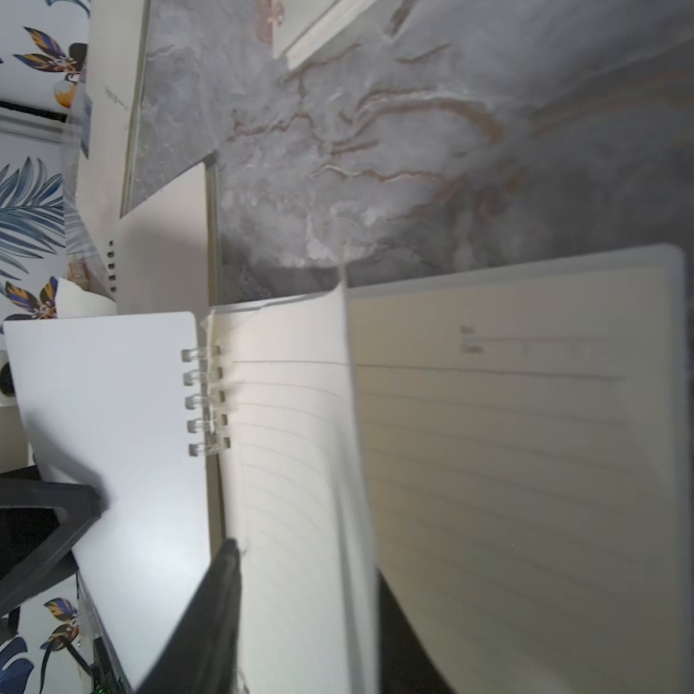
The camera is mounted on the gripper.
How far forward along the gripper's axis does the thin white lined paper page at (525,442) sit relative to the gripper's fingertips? approximately 1.0 cm
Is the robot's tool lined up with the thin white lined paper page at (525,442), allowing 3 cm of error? no
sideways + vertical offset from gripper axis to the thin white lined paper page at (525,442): right by 5.4 cm; up by 2.7 cm
